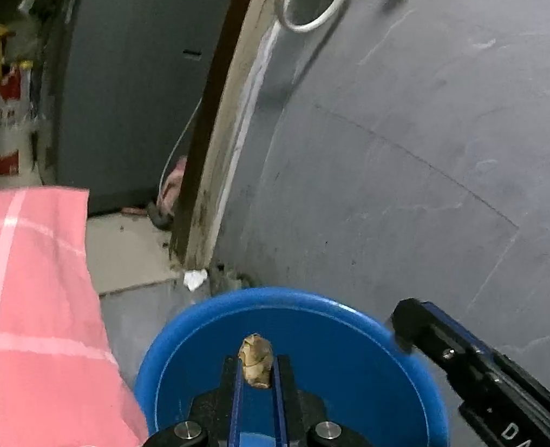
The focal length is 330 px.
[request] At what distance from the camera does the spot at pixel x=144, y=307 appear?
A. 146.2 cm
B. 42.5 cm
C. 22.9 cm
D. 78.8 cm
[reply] D
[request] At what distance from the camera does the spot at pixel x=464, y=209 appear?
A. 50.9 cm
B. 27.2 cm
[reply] A
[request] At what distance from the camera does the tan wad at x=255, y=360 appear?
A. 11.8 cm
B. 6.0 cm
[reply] A
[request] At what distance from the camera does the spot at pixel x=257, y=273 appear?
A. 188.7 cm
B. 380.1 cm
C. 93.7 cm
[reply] C
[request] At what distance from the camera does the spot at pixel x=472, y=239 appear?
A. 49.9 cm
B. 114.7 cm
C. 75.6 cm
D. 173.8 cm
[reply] A
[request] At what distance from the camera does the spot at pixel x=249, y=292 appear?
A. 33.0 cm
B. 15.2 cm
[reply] A
